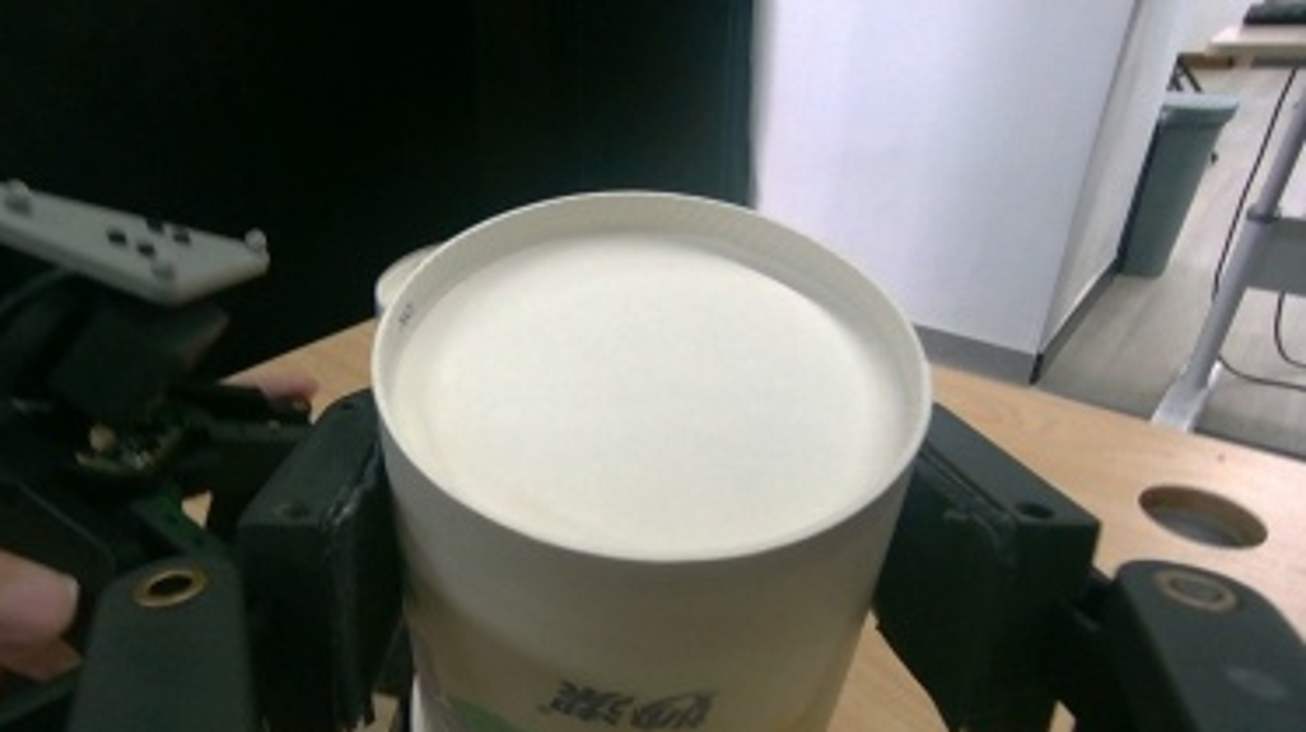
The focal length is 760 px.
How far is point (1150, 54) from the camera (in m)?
1.550
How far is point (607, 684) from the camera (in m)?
0.069
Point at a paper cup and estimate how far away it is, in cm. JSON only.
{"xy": [653, 376], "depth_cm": 7.8}
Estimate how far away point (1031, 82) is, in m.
1.459
